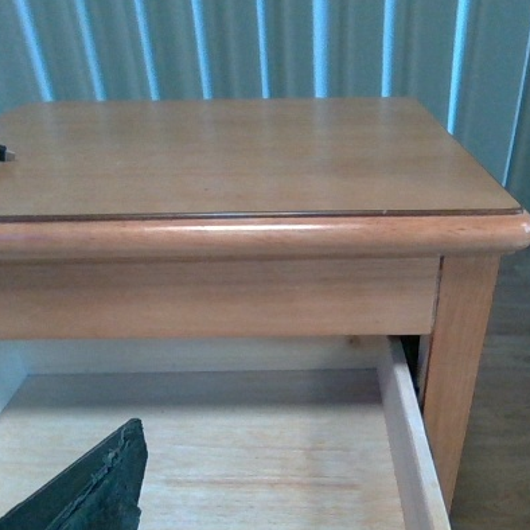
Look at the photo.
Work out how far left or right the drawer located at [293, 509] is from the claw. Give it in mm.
left 21
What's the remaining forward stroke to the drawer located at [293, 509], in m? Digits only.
0.178
